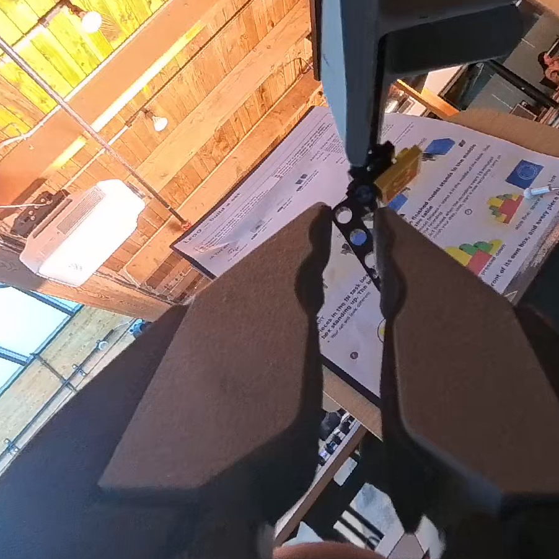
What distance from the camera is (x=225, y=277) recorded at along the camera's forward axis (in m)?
0.105

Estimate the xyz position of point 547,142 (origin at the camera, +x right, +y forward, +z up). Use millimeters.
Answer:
(267, 448, 136)

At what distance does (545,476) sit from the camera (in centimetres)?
6.2

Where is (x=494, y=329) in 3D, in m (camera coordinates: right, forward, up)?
(0.039, 0.085, -0.009)

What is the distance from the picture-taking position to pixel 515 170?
44.7 cm

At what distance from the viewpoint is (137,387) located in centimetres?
8.4

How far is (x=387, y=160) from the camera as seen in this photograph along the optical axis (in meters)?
0.142

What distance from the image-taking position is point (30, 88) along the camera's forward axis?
11.015ft

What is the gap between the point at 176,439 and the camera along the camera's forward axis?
75 mm

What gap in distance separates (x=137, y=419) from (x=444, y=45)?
0.480 feet

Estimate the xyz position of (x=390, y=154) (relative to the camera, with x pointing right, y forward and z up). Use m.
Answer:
(0.034, 0.143, 0.038)

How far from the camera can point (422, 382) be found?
7.7 cm

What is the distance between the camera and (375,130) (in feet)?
0.483
